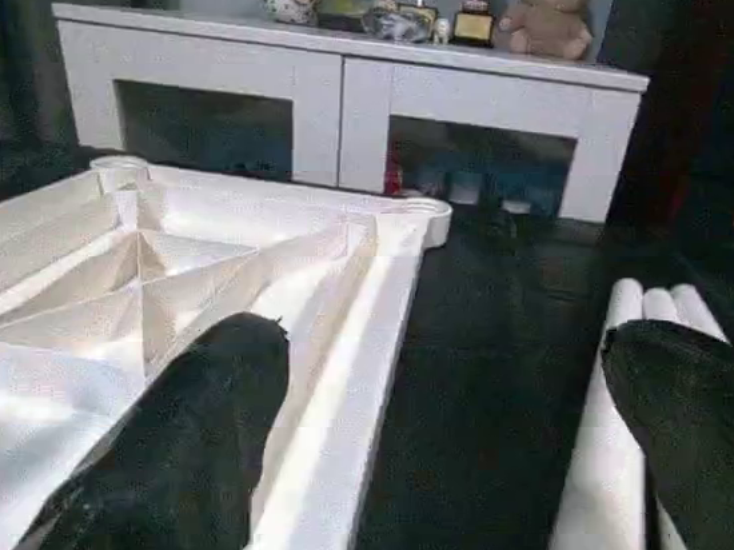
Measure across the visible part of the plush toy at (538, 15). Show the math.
Actual span ≈ 13.3 cm
Edges: (506, 13), (582, 19)
Apparent span = √((582 − 506)² + (19 − 13)²) = 76 px
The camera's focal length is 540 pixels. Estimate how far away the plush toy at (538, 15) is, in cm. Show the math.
Distance = focal length × actual span / apparent span = 540 × 13.3 / 76 = 94.5 cm
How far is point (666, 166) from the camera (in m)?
0.801
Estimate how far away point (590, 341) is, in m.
0.408
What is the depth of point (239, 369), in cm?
8.1
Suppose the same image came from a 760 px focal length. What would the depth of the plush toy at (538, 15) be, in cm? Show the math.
Distance = focal length × actual span / apparent span = 760 × 13.3 / 76 = 133.0 cm
